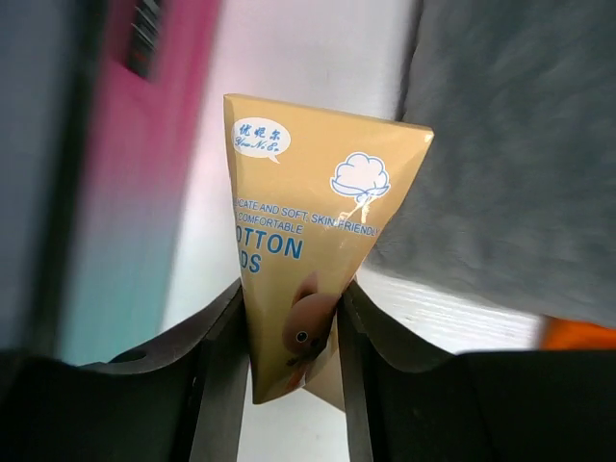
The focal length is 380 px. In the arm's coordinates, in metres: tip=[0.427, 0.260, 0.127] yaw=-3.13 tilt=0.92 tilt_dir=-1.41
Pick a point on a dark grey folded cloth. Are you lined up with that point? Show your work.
Dark grey folded cloth: pixel (510, 144)
Spot straight below the gripper: (296, 283)
Gap right in the picture ≈ 0.096 m
Gap up in the picture ≈ 0.063 m
Picture right, in the arm's axes = (cos(yaw), sin(yaw)) = (cos(-3.13), sin(-3.13)) = (-1.000, -0.012)
Picture up, in the arm's axes = (-sin(yaw), cos(yaw)) = (0.012, -1.000)
Move = gap right × picture right + gap up × picture up = 0.096 × (-1.000, -0.012) + 0.063 × (0.012, -1.000) = (-0.095, -0.064) m
Goal = tip + move = (0.427, 0.260) + (-0.095, -0.064) = (0.332, 0.196) m
Length of the move = √((-0.095)² + (-0.064)²) = 0.115 m
Lined up (within 0.02 m)? 0.115 ≥ 0.02, so no
